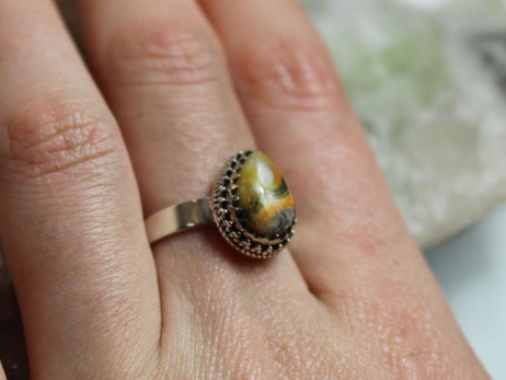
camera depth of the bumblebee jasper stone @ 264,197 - 14.8 centimetres
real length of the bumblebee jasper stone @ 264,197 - 1.1 centimetres
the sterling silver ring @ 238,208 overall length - 2.0 centimetres
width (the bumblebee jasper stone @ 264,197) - 0.7 centimetres
